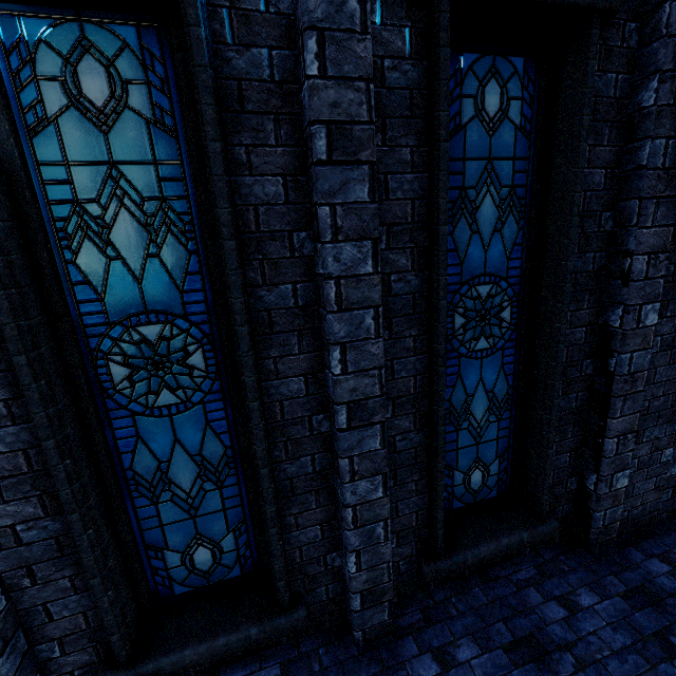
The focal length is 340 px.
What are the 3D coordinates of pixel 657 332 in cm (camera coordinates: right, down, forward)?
(337, -6, 357)

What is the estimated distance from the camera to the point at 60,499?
237 cm

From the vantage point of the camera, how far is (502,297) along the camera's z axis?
3.45 meters

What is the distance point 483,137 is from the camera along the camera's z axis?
2.98 metres

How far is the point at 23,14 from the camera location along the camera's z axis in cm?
200

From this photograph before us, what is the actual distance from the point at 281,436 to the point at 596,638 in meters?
3.65

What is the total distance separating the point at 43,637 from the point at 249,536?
167 centimetres

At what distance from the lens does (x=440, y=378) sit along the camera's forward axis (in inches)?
119

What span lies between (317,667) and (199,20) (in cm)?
515

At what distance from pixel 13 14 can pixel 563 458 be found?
234 inches

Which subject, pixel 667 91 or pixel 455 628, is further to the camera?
pixel 455 628

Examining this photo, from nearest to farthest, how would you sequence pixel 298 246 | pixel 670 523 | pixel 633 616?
pixel 298 246 < pixel 633 616 < pixel 670 523

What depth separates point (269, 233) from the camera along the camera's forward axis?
2.45 meters

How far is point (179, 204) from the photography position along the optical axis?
2455 millimetres

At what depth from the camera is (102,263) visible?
7.91ft

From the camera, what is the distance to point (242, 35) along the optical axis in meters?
2.13

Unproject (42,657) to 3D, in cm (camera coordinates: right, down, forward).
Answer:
(-239, 258, 273)

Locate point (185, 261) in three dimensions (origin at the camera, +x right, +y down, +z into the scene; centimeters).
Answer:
(-115, -58, 255)

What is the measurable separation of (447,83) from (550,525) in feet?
15.0

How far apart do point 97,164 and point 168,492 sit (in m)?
2.61

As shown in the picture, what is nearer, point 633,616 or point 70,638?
point 70,638

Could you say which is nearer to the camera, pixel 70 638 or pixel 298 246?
pixel 298 246

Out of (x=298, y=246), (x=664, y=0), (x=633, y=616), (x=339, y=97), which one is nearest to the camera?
(x=339, y=97)
